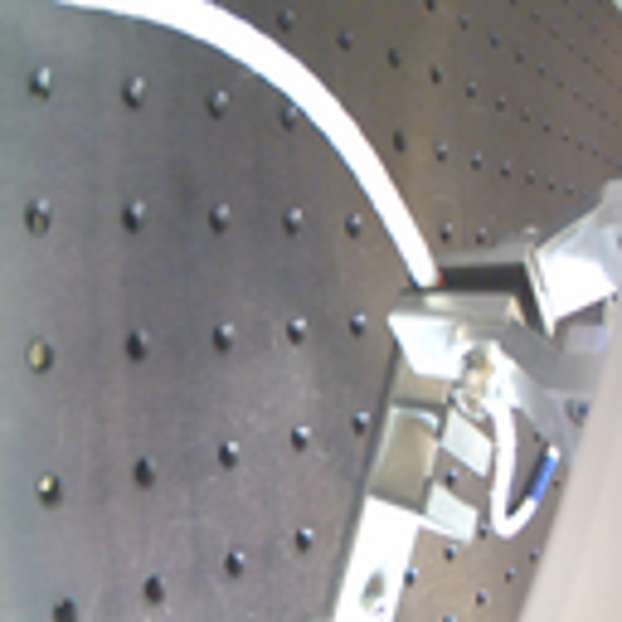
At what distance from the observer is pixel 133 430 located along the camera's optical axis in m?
0.11

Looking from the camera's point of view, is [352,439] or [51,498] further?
[352,439]

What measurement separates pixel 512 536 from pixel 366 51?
162 mm

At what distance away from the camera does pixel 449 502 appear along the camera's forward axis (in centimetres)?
14.1

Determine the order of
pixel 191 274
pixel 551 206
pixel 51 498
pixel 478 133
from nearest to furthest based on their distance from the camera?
1. pixel 51 498
2. pixel 191 274
3. pixel 478 133
4. pixel 551 206

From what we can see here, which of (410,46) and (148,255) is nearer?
(148,255)

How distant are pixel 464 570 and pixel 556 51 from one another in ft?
0.67

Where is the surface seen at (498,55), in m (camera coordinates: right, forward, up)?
(0.083, 0.206, 0.085)

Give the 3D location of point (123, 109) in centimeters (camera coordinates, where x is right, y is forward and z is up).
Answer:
(-4.3, 11.1, 3.6)

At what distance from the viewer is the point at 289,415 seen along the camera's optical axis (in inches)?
5.43

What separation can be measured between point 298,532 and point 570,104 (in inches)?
8.94

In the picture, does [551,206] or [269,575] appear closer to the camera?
[269,575]

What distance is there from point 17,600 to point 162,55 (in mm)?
100

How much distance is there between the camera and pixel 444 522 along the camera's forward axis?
140 millimetres

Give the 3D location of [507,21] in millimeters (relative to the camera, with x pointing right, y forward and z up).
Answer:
(92, 214, 102)

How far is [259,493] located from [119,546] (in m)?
0.04

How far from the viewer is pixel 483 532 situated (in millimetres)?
194

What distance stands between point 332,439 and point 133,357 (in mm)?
61

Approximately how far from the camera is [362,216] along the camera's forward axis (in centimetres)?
15.5

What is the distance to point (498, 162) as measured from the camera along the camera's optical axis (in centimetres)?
20.2

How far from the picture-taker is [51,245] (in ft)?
0.33

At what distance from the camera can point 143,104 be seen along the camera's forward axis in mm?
114

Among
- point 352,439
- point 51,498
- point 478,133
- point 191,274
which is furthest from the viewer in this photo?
point 478,133
